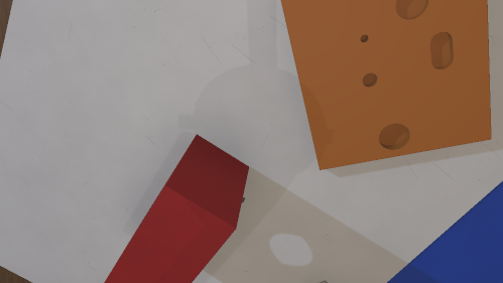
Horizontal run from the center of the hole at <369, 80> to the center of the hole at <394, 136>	4 centimetres
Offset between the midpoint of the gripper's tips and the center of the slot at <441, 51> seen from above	12 centimetres
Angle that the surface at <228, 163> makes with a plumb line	0°
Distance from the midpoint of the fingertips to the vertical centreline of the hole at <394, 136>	9 centimetres
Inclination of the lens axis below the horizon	66°
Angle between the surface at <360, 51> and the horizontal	0°
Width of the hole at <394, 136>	2 centimetres
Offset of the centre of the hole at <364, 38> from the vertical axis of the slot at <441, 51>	4 centimetres
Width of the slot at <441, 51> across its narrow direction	1 centimetre
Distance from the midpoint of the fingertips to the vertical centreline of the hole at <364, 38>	9 centimetres
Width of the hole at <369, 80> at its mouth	1 centimetre
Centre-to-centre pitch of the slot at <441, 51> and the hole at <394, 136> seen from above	6 centimetres
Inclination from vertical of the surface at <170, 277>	90°
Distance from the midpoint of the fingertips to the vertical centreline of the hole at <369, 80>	8 centimetres
